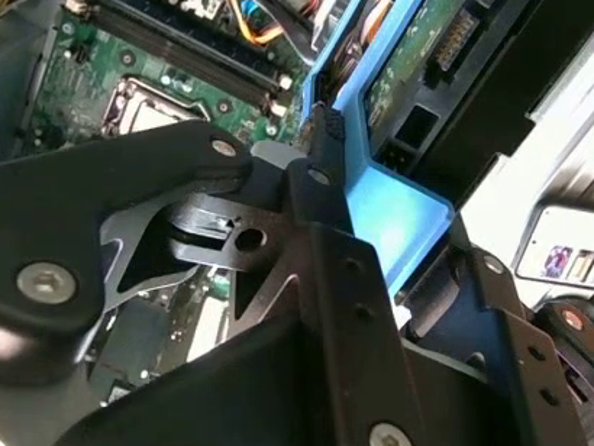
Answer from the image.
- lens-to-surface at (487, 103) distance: 4.7 in
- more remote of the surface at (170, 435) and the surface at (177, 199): the surface at (177, 199)
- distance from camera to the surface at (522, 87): 4.5 in
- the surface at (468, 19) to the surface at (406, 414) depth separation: 1.8 in
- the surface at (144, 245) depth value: 4.1 in
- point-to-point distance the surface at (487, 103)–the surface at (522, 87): 0.3 in
